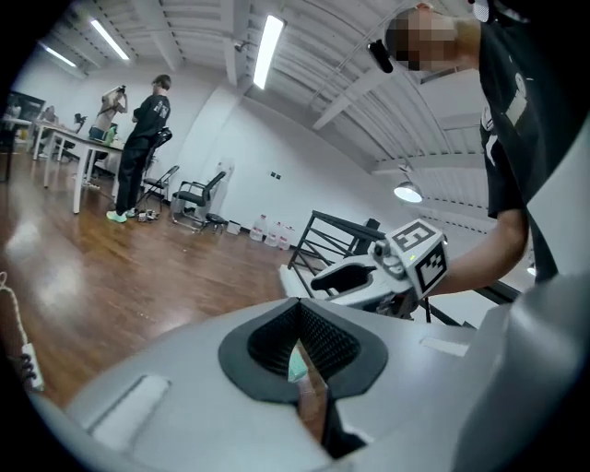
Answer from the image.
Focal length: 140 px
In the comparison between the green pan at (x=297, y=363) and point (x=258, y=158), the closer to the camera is the green pan at (x=297, y=363).
